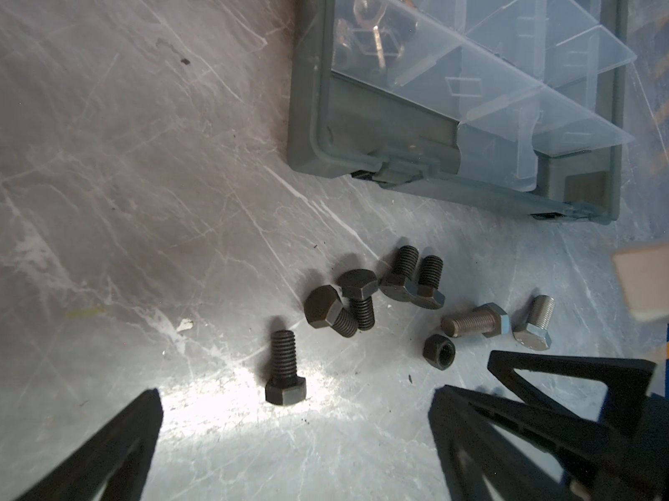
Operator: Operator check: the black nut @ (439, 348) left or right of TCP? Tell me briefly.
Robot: Right, that's it.
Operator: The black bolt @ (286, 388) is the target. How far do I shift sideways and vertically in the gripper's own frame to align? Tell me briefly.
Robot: Shift 0.4 centimetres left and 4.1 centimetres down.
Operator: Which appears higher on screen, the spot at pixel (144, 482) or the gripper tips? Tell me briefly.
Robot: The gripper tips are higher in the image.
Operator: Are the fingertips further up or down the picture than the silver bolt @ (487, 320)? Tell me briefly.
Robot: The fingertips are further down in the picture.
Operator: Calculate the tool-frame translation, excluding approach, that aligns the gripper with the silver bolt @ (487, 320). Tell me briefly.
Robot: Move the gripper 15.2 centimetres right and 6.1 centimetres down.
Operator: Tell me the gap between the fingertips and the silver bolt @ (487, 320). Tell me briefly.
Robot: The gap is 19.7 centimetres.
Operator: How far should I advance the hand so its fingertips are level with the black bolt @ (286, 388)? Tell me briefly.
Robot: 3.9 centimetres more.
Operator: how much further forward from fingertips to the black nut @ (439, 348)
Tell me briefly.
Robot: 9.1 centimetres along the approach axis.
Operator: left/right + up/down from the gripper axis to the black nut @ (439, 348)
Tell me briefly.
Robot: Move 10.7 centimetres right and 6.9 centimetres down.
